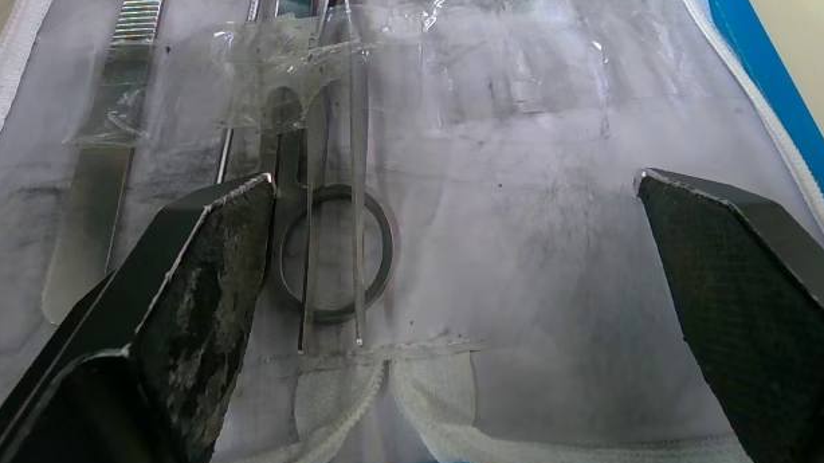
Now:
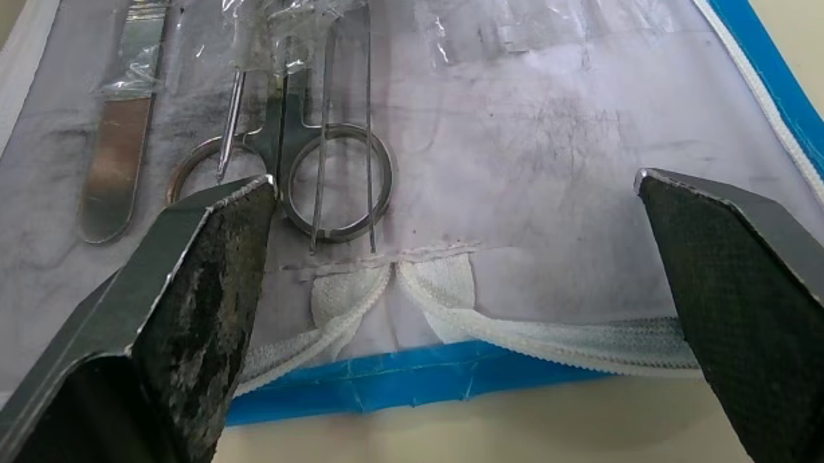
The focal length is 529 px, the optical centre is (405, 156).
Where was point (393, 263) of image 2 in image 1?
[387, 361]
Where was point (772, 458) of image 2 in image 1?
on the gripper
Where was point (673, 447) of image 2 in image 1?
out of view
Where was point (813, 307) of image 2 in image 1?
on the gripper
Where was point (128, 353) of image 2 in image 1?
on the gripper
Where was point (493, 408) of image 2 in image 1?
out of view
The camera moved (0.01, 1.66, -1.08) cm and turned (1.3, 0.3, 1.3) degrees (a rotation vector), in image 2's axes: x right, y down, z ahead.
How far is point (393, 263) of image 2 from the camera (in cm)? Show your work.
Same point in image 1: (387, 361)
Lens distortion: small
Corrected for the turn = (387, 361) rotated by (-1.3, -0.3, -1.3) degrees = (389, 375)
Disparity in y = 375 - 263 = 112 px
Pixels from centre = 375 - 156 = 219 px
Depth = (focal length * move down - pixels from centre * move ahead) / disparity = (529 * 1.66 - 219 * (-1.08)) / 112 = (878.14 - (-236.52)) / 112 = 1114.66 / 112 = 10.0 cm
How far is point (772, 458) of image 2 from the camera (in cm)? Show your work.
Same point in image 1: it moves with the camera, so can't triangulate
Depth ≈ 6.3 cm
